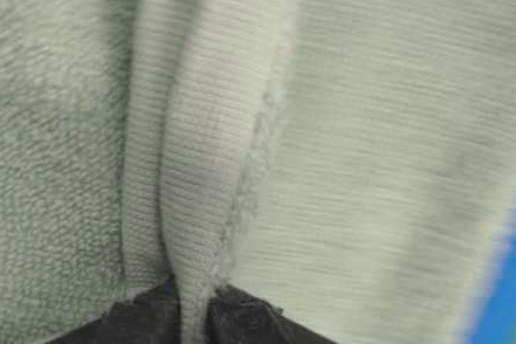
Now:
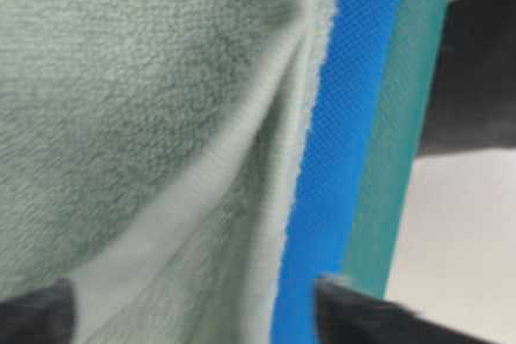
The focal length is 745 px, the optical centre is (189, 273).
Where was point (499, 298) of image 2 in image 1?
out of view
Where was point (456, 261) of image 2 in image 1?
out of view
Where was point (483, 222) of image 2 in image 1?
out of view
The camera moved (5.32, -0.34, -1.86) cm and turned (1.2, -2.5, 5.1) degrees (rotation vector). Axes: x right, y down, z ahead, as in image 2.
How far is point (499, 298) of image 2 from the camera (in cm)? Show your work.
Match in image 1: out of view, so can't triangulate
Depth by eye ≈ 25.3 cm
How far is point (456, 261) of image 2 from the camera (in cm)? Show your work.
Match in image 1: out of view, so can't triangulate
Depth by eye ≈ 24.6 cm
